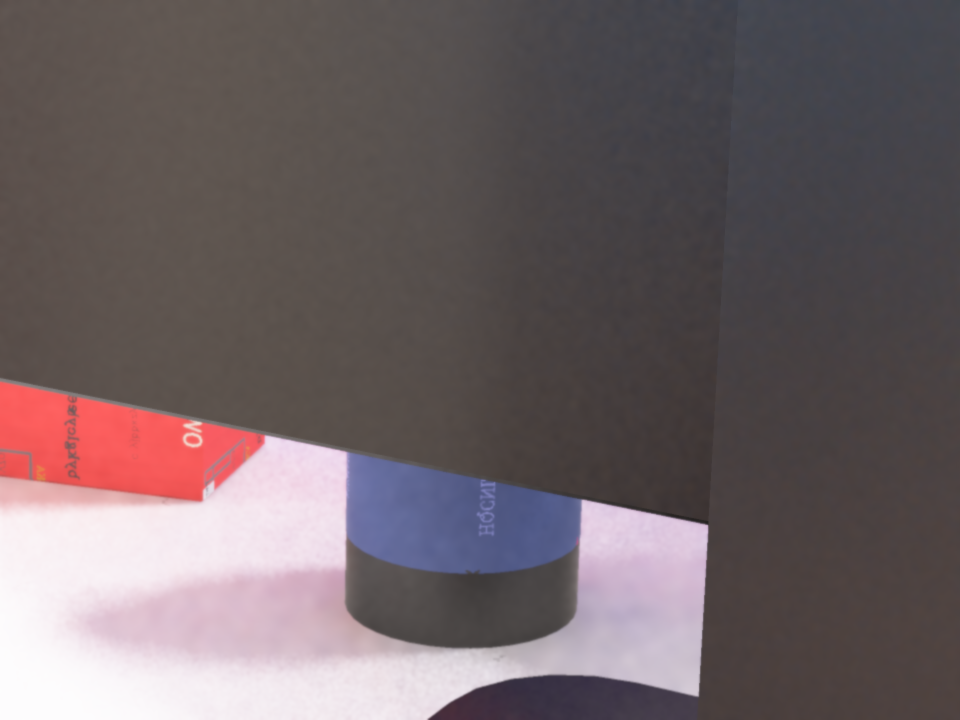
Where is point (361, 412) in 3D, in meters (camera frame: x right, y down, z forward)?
(-0.016, 0.007, 0.399)

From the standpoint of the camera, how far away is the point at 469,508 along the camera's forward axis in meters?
0.525

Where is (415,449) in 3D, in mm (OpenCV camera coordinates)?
(-9, 12, 397)

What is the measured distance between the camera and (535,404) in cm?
38.6

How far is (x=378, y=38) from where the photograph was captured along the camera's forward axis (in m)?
0.383

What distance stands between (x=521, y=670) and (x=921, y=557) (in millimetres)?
197

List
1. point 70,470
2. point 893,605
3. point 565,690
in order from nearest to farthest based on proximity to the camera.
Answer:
1. point 893,605
2. point 565,690
3. point 70,470

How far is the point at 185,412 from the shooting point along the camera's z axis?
0.413 meters

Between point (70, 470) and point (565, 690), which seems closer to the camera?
point (565, 690)

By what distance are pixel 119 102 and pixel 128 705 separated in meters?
0.140

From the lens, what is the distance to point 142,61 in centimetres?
40.1

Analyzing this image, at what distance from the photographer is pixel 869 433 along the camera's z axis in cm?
33.5

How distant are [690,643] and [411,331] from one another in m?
0.165

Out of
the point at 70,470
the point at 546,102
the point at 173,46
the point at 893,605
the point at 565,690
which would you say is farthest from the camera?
the point at 70,470

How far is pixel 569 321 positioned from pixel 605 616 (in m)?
0.179

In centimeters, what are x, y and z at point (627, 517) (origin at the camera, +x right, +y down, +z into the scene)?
(3.1, 3.3, 60.3)

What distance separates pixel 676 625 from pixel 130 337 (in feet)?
0.552

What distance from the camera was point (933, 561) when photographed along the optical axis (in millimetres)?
336

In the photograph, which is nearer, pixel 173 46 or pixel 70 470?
pixel 173 46

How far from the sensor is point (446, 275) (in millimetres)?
387

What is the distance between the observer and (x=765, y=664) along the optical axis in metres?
0.349

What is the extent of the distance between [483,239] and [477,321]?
0.038ft

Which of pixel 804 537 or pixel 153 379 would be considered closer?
pixel 804 537
